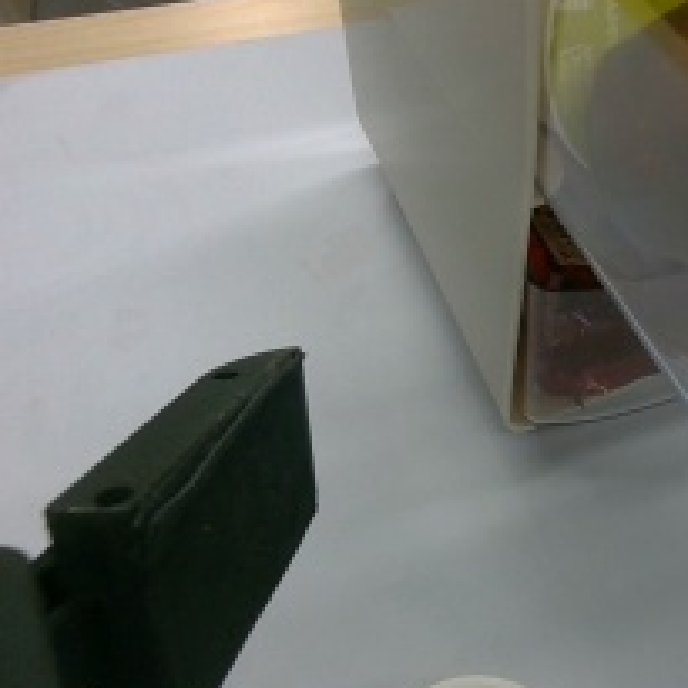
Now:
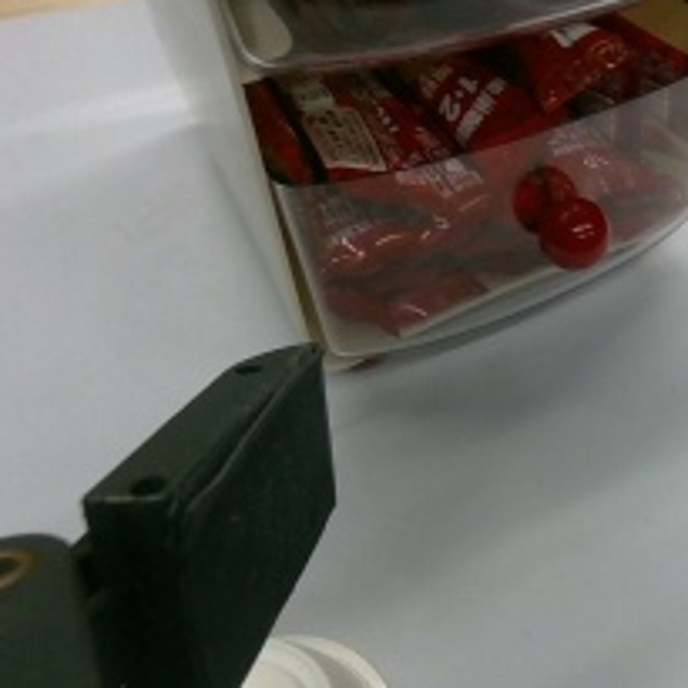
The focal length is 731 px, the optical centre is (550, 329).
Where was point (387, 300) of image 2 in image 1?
[578, 373]
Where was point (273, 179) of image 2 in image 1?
[529, 279]
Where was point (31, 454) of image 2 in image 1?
hidden
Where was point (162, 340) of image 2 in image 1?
[352, 378]
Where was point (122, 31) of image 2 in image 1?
[298, 68]
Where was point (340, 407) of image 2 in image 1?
[513, 459]
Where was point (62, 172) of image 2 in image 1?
[253, 206]
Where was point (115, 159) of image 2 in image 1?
[299, 196]
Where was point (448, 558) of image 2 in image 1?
[614, 613]
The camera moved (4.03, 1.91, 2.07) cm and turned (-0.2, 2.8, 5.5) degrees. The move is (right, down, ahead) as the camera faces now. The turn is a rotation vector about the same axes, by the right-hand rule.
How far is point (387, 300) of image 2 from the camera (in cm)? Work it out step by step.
In image 1: (578, 373)
Lens distortion: small
With the camera's turn undone = (578, 373) rotated by (0.2, -2.8, -5.5) degrees = (546, 369)
Disparity in x = 546 − 387 = 159 px
Pixels from centre = 546 − 550 = -4 px
Depth = (focal length × move right − pixels from centre × move ahead) / disparity = (731 × 4.03 − (-4) × 2.07) / 159 = (2945.93 − (-8.28)) / 159 = 2954.21 / 159 = 18.6 cm
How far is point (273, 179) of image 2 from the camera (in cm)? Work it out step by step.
In image 1: (529, 279)
Lens distortion: small
With the camera's turn undone = (529, 279) rotated by (0.2, -2.8, -5.5) degrees = (488, 280)
Disparity in x = 488 − 273 = 215 px
Pixels from centre = 488 − 550 = -62 px
Depth = (focal length × move right − pixels from centre × move ahead) / disparity = (731 × 4.03 − (-62) × 2.07) / 215 = (2945.93 − (-128.34)) / 215 = 3074.27 / 215 = 14.3 cm
